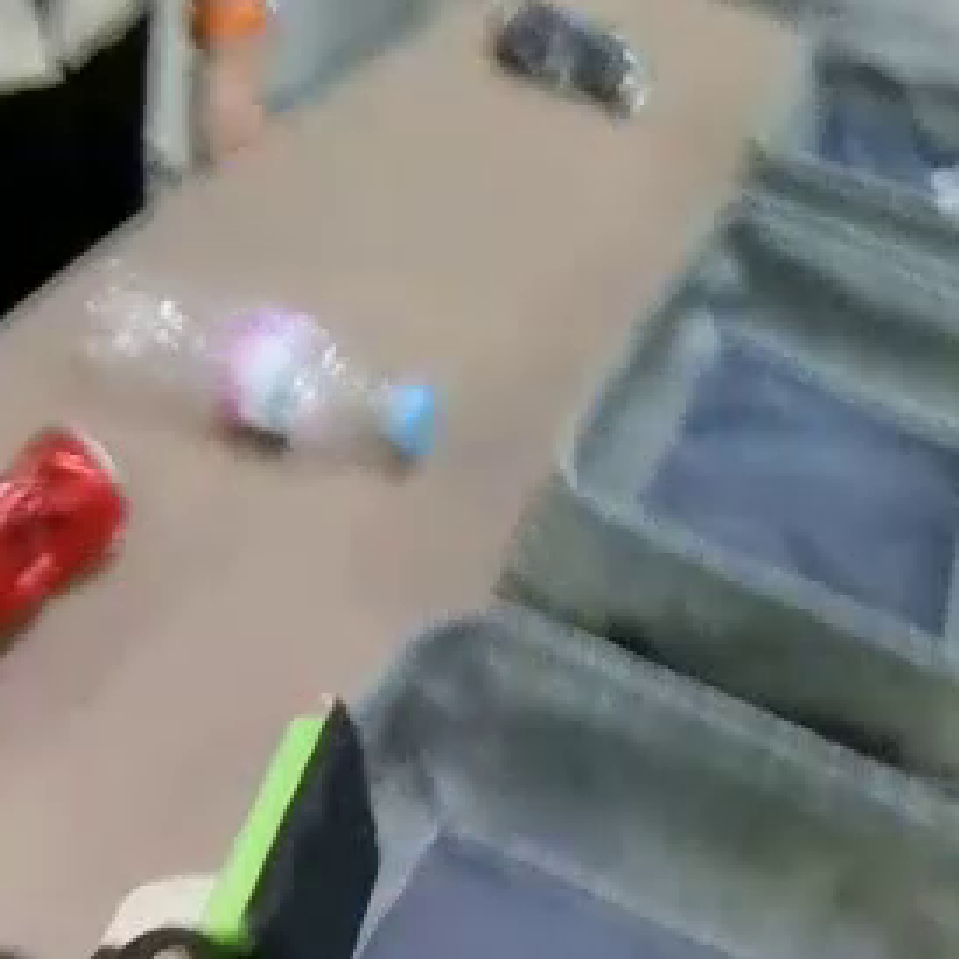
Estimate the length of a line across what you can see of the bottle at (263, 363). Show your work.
True size ≈ 5.6 cm
Edges: (241, 424), (286, 306)
Size in pixels = sqrt((286 - 241)^2 + (424 - 306)^2) = 126 px
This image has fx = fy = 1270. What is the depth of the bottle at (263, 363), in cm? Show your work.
Depth = focal length * true size / size in pixels = 1270 * 5.6 / 126 = 56.4 cm
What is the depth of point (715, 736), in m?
0.403
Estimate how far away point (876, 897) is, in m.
0.426
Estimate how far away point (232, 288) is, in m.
0.640
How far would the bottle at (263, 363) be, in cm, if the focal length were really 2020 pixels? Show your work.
Depth = focal length * true size / size in pixels = 2020 * 5.6 / 126 = 89.8 cm
